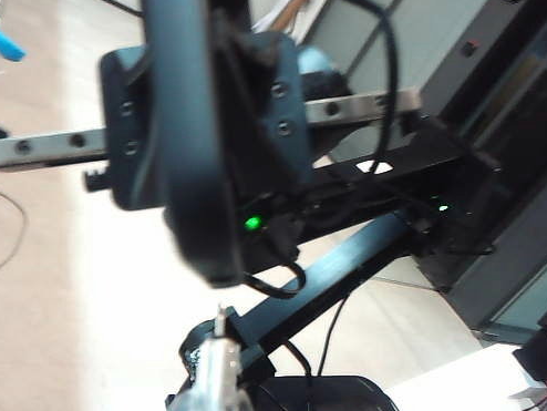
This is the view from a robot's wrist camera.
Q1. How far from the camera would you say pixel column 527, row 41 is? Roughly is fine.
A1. 3.1 metres

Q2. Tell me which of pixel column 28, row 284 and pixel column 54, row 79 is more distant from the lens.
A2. Pixel column 54, row 79

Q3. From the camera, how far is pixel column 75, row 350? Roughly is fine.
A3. 1.5 metres

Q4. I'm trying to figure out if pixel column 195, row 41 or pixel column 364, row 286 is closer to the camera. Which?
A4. Pixel column 195, row 41

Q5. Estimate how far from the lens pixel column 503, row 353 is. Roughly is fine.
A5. 0.8 metres

